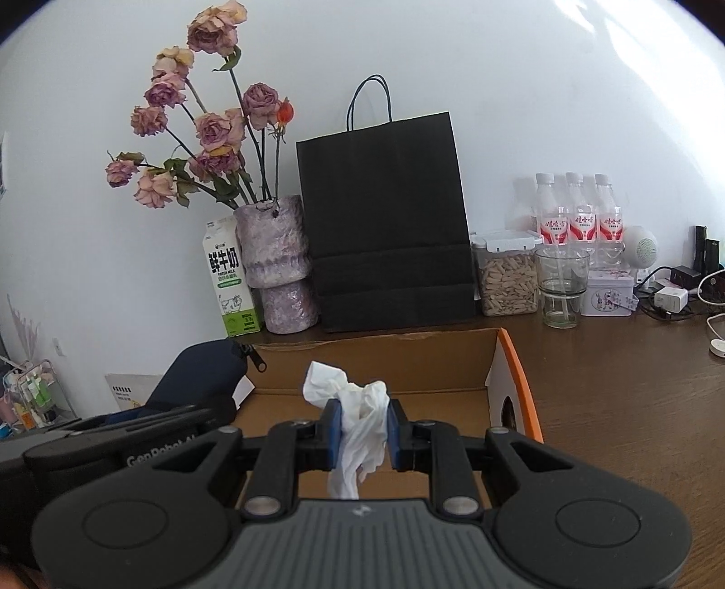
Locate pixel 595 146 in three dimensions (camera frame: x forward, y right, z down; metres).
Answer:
(0.448, 0.432, -0.337)

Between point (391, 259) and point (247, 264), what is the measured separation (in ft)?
0.825

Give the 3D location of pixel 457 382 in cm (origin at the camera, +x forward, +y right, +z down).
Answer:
(34.5, 10.0, 5.8)

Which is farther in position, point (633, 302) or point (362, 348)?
point (633, 302)

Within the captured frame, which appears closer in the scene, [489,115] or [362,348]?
[362,348]

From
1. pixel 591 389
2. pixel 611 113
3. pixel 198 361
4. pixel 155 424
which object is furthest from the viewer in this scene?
pixel 611 113

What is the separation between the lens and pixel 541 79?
0.425 m

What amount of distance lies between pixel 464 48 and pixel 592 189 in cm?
34.6

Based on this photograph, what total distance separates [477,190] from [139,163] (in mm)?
632

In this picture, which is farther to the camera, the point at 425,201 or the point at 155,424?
the point at 425,201

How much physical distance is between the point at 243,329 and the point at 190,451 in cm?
59.8

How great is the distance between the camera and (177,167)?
490 mm

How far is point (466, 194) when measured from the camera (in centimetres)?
54.9

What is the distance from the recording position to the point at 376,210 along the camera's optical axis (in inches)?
19.48

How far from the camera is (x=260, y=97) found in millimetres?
389

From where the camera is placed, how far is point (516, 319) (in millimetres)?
493

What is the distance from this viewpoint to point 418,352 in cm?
34.2

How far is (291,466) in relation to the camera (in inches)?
2.83

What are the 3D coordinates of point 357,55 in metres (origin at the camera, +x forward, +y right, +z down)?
(0.477, -0.011, -0.508)

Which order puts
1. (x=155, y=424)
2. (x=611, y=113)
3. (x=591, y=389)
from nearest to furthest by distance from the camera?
(x=155, y=424), (x=591, y=389), (x=611, y=113)

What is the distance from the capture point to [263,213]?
1.692 feet

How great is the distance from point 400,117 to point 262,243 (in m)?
0.332

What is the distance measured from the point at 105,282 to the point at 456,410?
1047 millimetres
